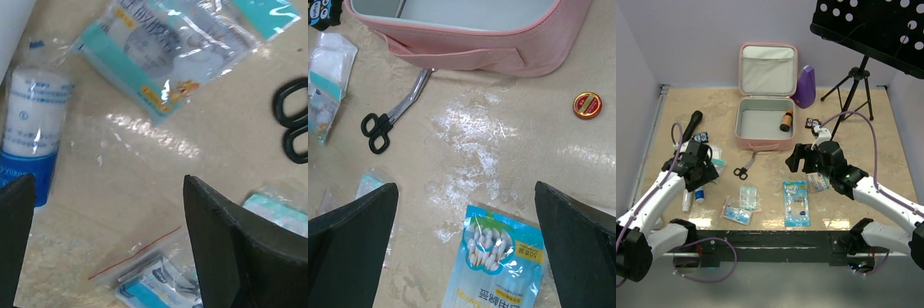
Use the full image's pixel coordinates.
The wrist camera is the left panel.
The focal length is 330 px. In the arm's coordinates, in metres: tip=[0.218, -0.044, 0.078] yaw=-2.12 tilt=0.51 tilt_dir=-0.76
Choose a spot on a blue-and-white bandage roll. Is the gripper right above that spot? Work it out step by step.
Blue-and-white bandage roll: at (31, 131)
Spot straight below the gripper: (100, 130)
Error right in the image ≈ -0.037 m
Error up in the image ≈ 0.013 m
Image right, in the arm's axes = (cos(yaw), sin(yaw)) = (cos(-2.12), sin(-2.12)) = (-0.522, -0.853)
Image up, in the arm's axes = (-sin(yaw), cos(yaw)) = (0.853, -0.522)
Move = error right · image right + error up · image up = -0.037 · (-0.522, -0.853) + 0.013 · (0.853, -0.522) = (0.030, 0.025) m
Goal = tip + move = (0.218, -0.044) + (0.030, 0.025) = (0.248, -0.019) m
Length of the move = √(0.030² + 0.025²) = 0.039 m
Lined up (within 0.02 m)? 0.039 ≥ 0.02, so no
